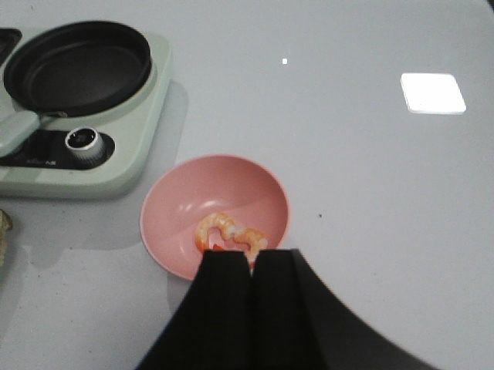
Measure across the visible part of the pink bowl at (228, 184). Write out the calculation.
True span ≈ 13.4 cm
Opposite edges: (142, 238), (281, 186)
Span in pixels = √((281 − 142)² + (238 − 186)²) = 148 px
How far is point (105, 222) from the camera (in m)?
0.405
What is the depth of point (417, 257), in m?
0.374
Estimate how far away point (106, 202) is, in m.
0.420
